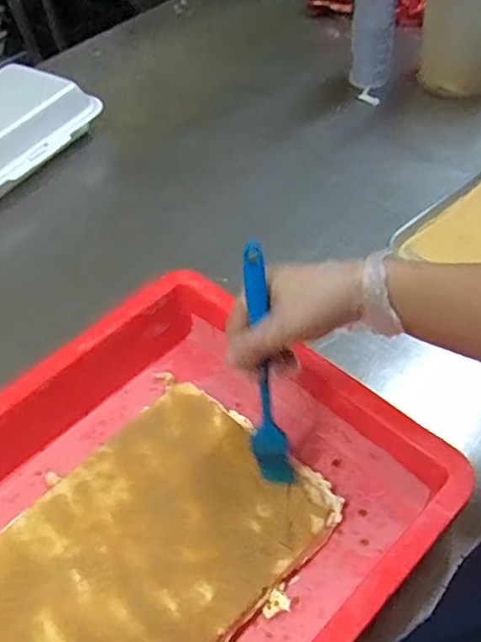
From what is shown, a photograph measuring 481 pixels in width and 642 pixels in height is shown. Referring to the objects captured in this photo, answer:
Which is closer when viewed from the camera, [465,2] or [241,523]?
[241,523]

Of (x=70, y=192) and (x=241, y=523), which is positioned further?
(x=70, y=192)

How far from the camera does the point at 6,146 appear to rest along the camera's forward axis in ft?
2.649

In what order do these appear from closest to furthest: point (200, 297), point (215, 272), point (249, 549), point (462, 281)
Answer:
point (462, 281) < point (249, 549) < point (200, 297) < point (215, 272)

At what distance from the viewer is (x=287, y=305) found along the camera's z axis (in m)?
0.401

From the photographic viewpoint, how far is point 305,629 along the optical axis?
415mm

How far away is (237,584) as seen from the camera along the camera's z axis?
1.381 feet

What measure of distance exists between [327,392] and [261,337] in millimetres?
106

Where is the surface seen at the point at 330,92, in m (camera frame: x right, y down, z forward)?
(0.145, -0.360, 0.927)

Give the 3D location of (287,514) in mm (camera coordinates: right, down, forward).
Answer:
(39, 161, 453)

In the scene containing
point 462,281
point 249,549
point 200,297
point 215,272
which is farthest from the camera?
point 215,272

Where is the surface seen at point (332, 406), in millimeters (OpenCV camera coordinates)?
(81, 76, 485)

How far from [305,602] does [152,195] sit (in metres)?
0.577

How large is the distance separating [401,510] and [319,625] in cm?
11.7

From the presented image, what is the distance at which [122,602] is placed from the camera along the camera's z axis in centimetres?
41.9

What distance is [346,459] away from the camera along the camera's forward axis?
1.649 feet

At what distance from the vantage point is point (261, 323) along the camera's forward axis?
0.404 m

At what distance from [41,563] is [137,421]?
0.142 meters

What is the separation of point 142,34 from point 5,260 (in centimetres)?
55.0

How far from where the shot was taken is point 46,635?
40.7 centimetres

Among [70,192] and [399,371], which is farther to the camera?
[70,192]

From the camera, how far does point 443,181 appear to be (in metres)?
0.782

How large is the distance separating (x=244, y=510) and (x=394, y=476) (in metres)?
0.134
